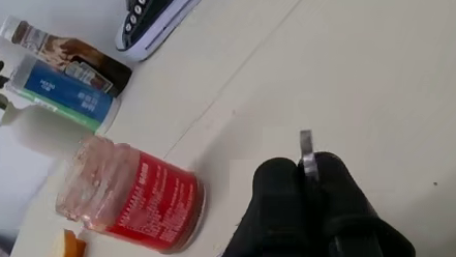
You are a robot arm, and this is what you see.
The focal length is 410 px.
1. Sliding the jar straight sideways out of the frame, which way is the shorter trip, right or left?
left
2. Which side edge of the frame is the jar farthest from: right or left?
right
